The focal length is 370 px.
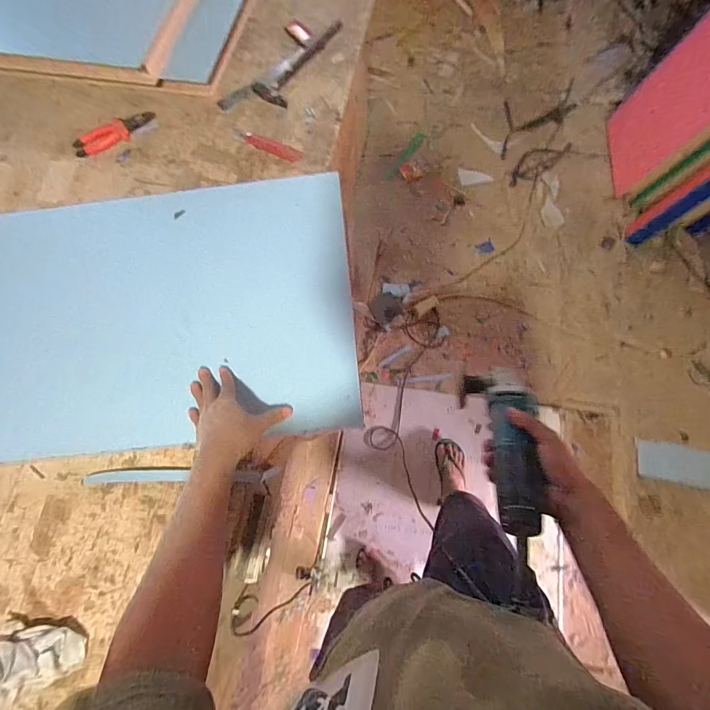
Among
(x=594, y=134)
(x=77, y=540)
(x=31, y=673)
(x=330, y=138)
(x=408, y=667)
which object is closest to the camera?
(x=408, y=667)

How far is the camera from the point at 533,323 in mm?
1470

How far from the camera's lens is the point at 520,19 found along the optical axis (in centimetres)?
185.0

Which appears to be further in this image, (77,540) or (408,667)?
(77,540)

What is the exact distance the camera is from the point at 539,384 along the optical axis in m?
1.396

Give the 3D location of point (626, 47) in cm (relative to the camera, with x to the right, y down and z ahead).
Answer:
(127.2, -144.1, 174.3)

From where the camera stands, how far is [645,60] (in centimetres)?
171.0

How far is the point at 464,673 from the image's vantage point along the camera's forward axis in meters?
0.270

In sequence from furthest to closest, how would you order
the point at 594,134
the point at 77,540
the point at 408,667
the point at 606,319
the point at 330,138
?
1. the point at 594,134
2. the point at 606,319
3. the point at 330,138
4. the point at 77,540
5. the point at 408,667

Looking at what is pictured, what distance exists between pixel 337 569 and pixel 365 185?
1.614 m

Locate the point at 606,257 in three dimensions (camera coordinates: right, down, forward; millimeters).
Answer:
(1024, -399, 1518)

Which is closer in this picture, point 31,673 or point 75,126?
point 31,673

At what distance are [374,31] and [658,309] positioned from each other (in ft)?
6.237

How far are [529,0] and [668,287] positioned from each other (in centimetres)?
159.4

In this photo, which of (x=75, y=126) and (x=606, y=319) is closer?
(x=75, y=126)

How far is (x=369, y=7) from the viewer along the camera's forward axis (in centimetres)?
91.0

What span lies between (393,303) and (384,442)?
56.4cm

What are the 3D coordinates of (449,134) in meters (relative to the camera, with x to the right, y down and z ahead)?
(0.458, -1.070, 1.803)

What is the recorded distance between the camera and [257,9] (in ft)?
2.982

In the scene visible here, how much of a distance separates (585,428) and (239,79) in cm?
146.7

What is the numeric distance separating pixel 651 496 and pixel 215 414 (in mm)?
1521

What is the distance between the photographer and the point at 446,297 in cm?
150.1

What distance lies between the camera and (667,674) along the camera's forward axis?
34.6cm
